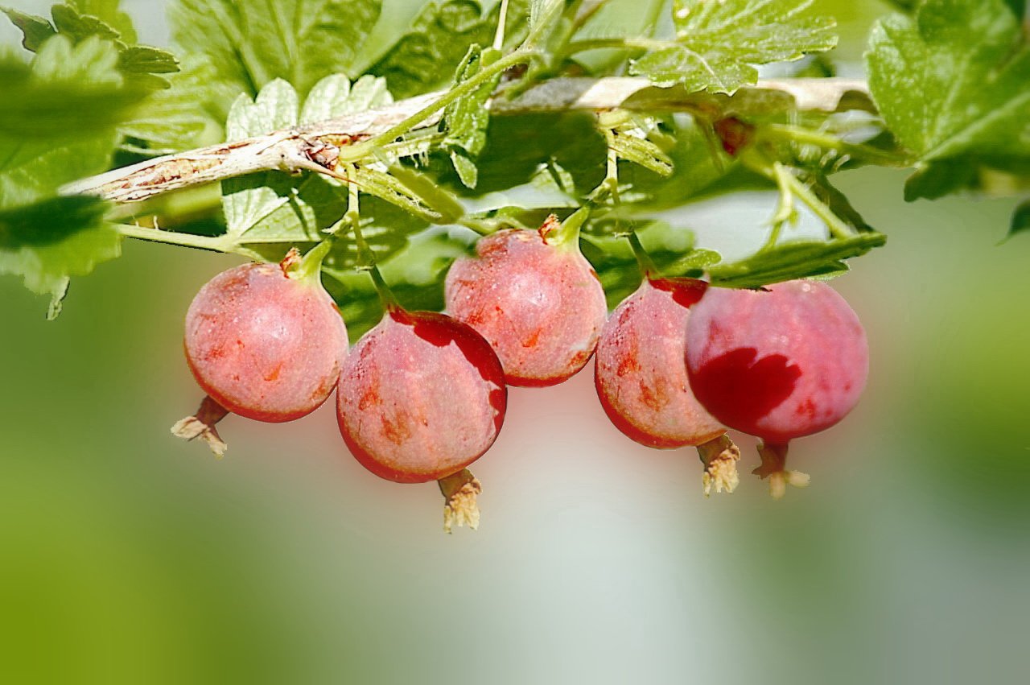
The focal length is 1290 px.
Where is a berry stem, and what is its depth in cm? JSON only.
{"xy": [363, 245], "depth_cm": 10.7}
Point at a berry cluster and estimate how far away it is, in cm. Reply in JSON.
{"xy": [529, 344], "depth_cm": 11.4}
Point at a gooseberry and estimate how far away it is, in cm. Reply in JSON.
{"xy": [423, 403], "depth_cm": 11.2}
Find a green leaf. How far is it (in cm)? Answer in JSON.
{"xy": [315, 195], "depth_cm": 12.0}
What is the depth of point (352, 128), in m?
0.108
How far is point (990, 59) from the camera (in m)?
0.095
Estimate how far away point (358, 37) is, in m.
0.123
